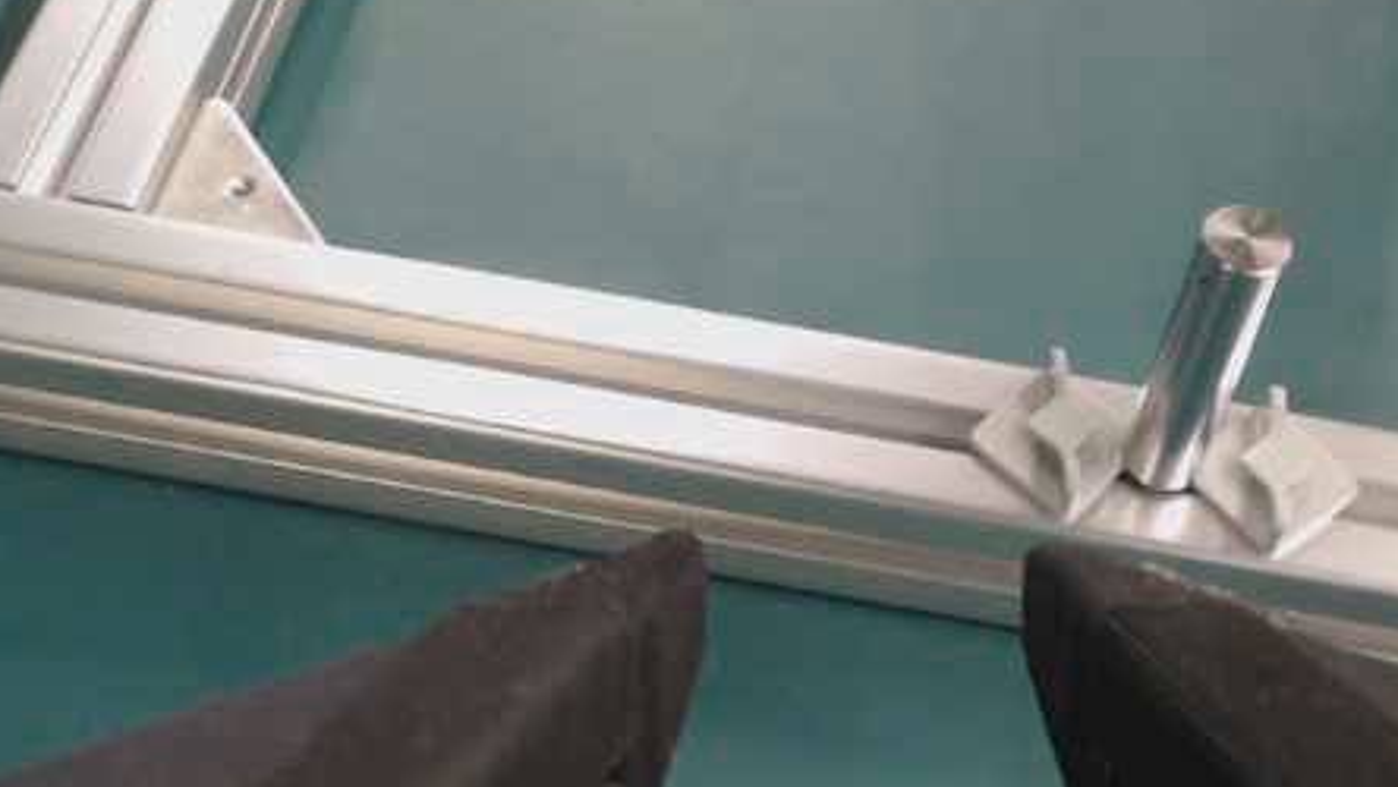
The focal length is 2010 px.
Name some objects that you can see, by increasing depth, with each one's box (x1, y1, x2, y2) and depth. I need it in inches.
silver metal rod: [1124, 208, 1294, 491], 10.7 in
gray plastic clip: [1193, 387, 1360, 557], 11.9 in
gray plastic clip: [970, 346, 1127, 519], 11.9 in

